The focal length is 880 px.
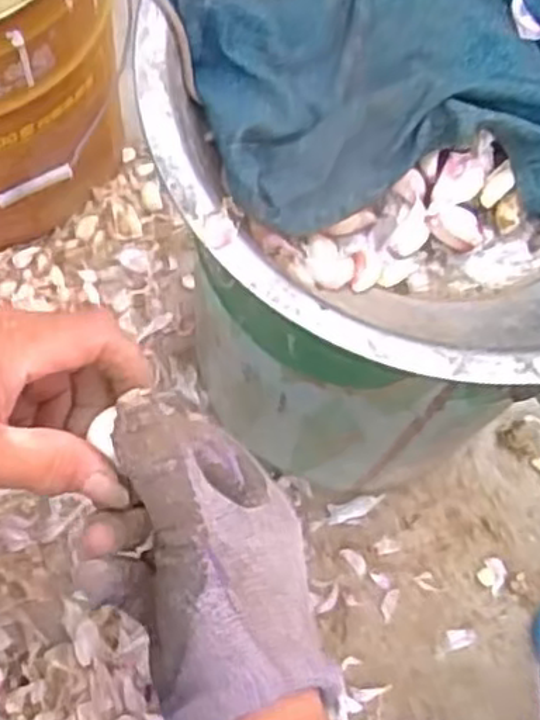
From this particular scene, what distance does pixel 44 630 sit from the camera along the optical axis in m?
0.74

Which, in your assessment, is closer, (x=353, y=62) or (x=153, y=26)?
(x=153, y=26)

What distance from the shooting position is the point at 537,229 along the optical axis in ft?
1.75

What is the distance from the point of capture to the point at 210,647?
12.28 inches

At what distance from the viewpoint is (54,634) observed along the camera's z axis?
739mm

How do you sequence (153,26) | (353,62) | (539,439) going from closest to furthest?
(153,26), (353,62), (539,439)

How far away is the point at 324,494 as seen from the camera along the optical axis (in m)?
0.82

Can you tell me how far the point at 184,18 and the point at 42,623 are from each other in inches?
20.53

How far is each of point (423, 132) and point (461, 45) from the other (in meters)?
0.06

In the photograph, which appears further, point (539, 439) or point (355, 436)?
point (539, 439)

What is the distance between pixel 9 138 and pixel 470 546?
1.784ft

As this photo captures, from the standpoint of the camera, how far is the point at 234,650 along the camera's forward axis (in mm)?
310

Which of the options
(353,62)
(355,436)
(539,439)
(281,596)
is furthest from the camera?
(539,439)

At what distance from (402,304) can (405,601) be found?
0.38m

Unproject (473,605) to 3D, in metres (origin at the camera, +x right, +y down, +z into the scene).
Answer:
(0.175, 0.213, 0.808)

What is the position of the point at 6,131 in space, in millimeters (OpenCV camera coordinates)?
(-219, -190, 697)

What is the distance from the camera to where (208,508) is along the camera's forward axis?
34.1cm

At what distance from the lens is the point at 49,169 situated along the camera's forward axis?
0.78 metres

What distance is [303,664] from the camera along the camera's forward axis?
311mm

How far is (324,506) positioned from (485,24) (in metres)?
0.45

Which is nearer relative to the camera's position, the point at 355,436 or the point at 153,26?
the point at 153,26

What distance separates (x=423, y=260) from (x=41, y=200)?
1.463 feet

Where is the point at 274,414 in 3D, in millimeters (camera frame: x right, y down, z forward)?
(2, 39, 652)
